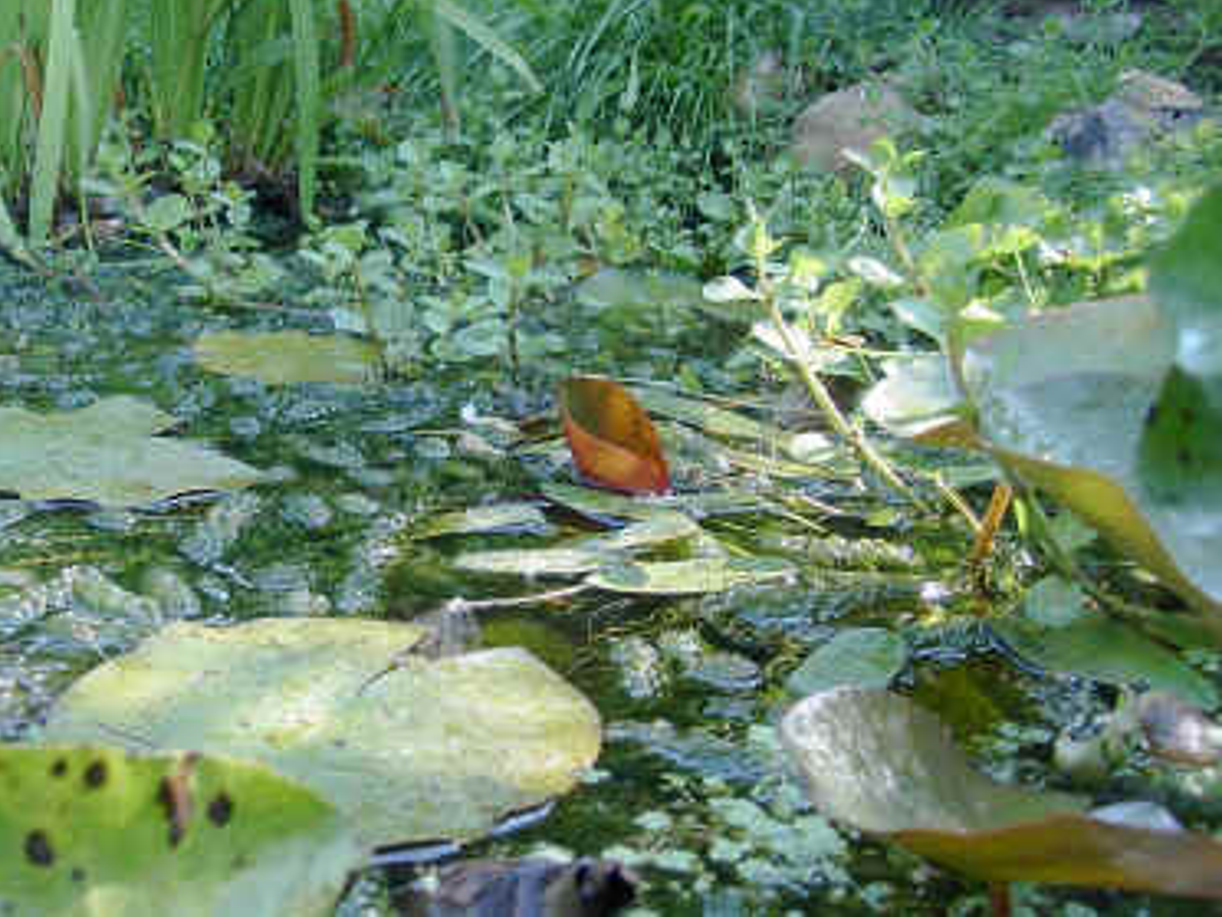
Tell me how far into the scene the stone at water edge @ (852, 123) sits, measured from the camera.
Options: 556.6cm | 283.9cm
283.9cm
